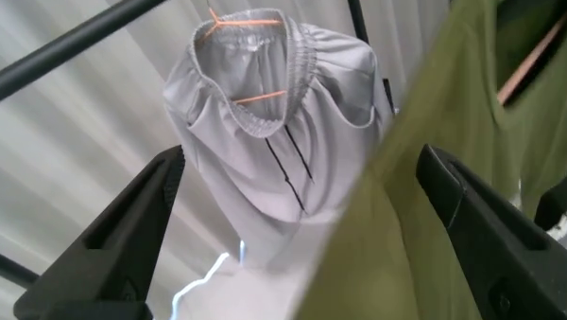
Estimate, in the real 3D scene, the distance from the spot at x=49, y=89 to the spot at x=435, y=18. (in cm)
176.6 cm
Has the spot at x=256, y=97 got more than 20 cm of space between it and the camera? True or false?
True
So is the spot at x=435, y=18 further from the camera than 400 cm, would you say? True or false?
False
Give me the range from the camera to the spot at x=179, y=98. (in cm)
51.2 cm
I need to know if the spot at x=153, y=33 is closer than 60 cm to the camera. True or false?
False
The spot at x=197, y=151 closer than 100 cm to the lens? True or false?
True
Hey, which is nearer the camera, the spot at x=180, y=120 or the spot at x=49, y=89?
The spot at x=180, y=120
